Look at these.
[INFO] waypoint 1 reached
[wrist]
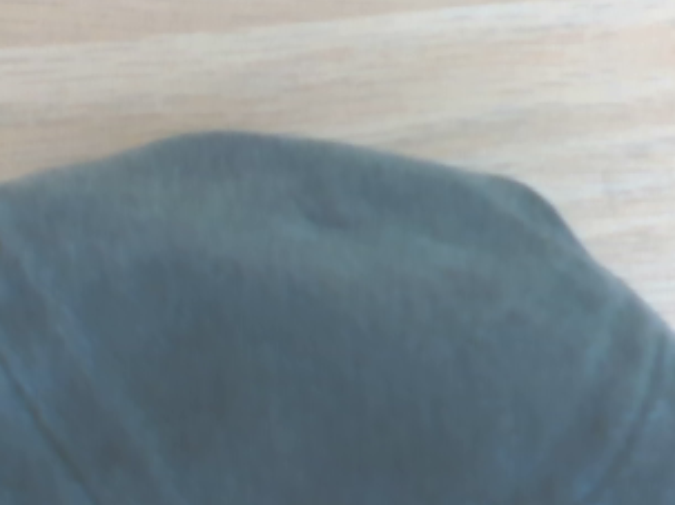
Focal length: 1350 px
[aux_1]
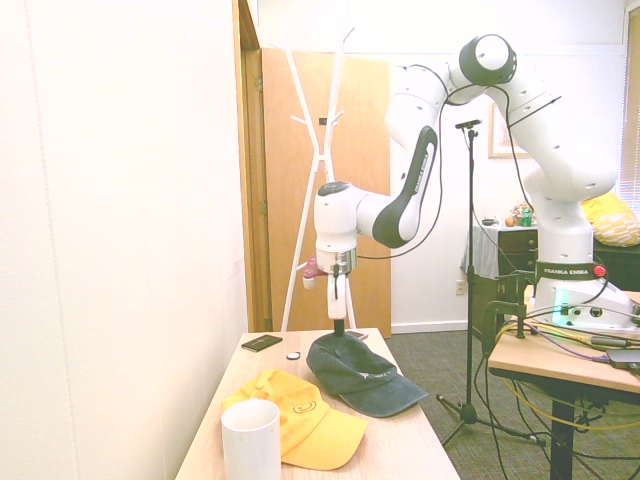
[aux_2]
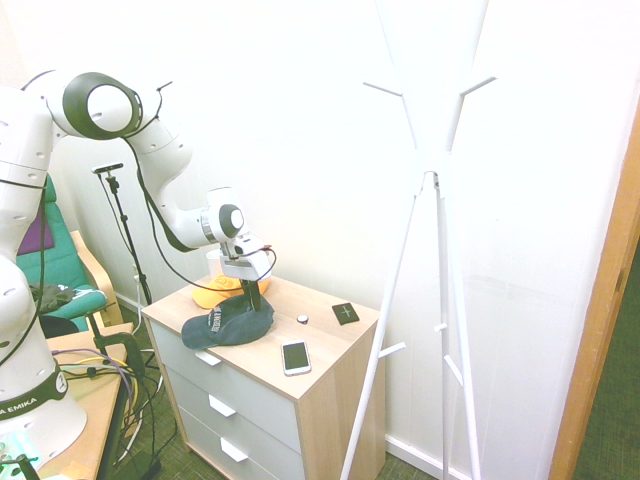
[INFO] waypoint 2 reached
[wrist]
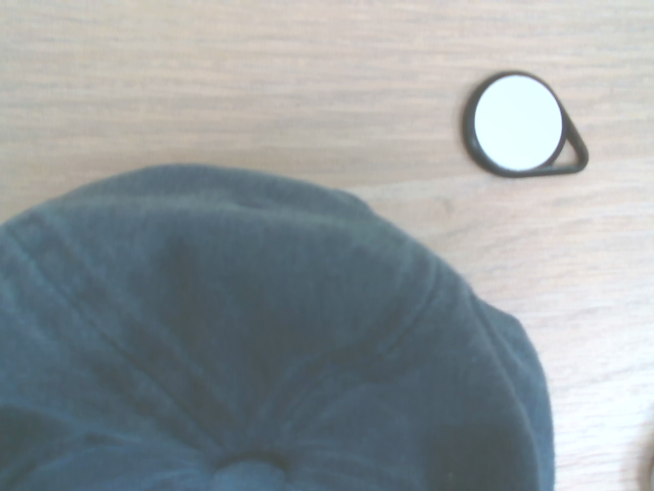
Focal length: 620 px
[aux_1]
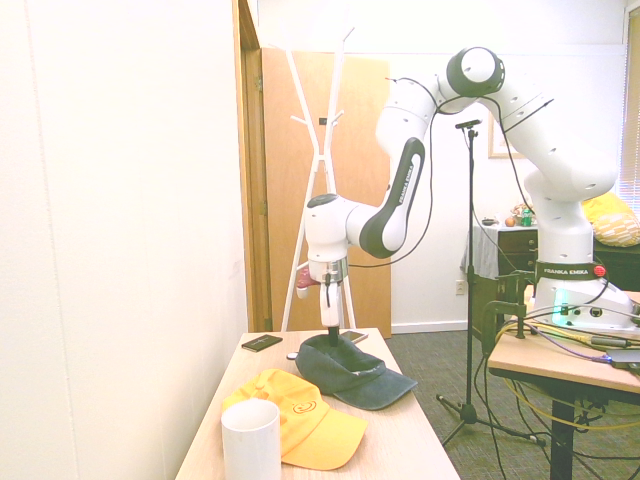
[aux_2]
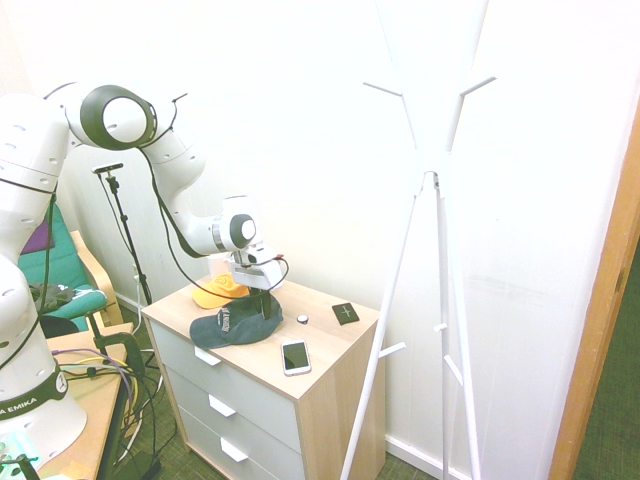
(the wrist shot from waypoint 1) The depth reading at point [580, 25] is 222 mm.
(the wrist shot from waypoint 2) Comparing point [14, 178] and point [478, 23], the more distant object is point [478, 23].
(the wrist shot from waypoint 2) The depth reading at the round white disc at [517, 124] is 198 mm.
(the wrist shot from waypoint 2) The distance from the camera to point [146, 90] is 180 mm.
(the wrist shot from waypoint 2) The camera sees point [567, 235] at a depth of 206 mm.
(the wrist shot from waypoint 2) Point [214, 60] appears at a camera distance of 183 mm.
